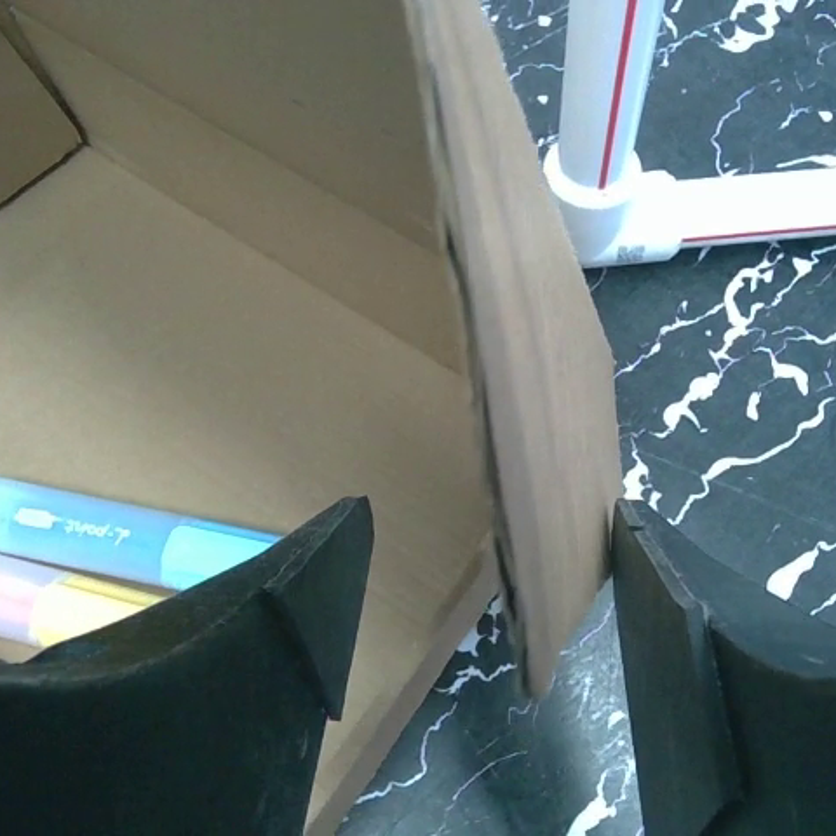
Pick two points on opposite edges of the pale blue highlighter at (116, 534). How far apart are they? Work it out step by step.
Actual span ~ 2.3 cm
Opposite edges: (108, 574), (122, 505)
Span in pixels = sqrt((122 - 108)**2 + (574 - 505)**2) = 70 px
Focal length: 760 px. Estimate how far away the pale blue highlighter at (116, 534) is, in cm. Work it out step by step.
Distance = focal length * actual span / span in pixels = 760 * 2.3 / 70 = 25.0 cm
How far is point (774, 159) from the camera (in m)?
0.324
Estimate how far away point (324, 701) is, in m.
0.113
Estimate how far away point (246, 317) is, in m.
0.289
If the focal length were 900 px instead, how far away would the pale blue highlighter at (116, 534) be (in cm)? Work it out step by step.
Distance = focal length * actual span / span in pixels = 900 * 2.3 / 70 = 29.6 cm
